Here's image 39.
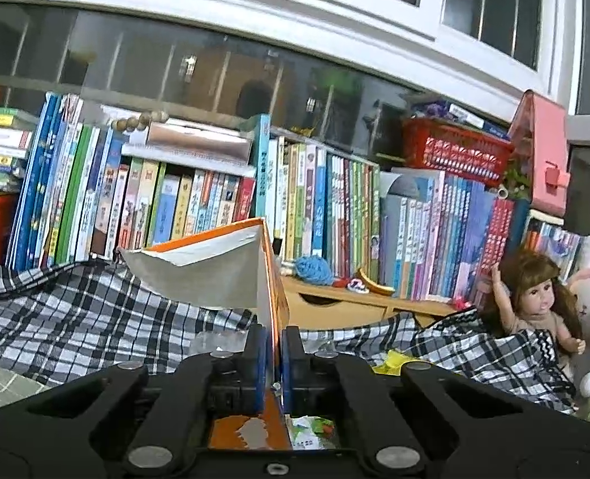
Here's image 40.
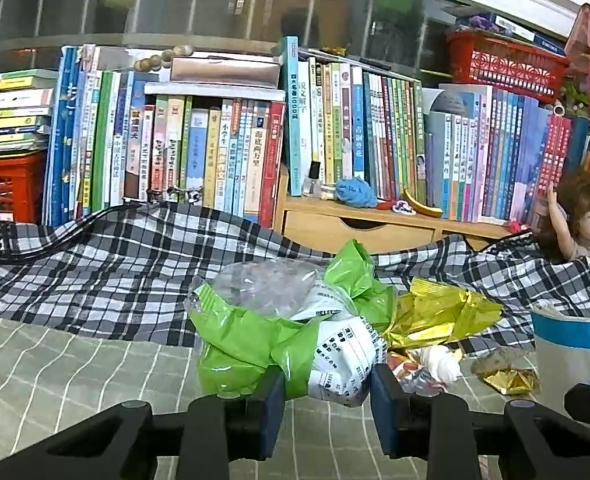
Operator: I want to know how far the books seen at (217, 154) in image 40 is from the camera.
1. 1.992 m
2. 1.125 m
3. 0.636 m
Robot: 3
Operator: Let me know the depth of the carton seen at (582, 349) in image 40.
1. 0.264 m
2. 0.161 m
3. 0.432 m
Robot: 2
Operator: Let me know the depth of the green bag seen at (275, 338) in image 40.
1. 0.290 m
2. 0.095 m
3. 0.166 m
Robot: 3
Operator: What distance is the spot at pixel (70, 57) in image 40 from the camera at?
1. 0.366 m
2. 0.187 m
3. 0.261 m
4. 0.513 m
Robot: 4
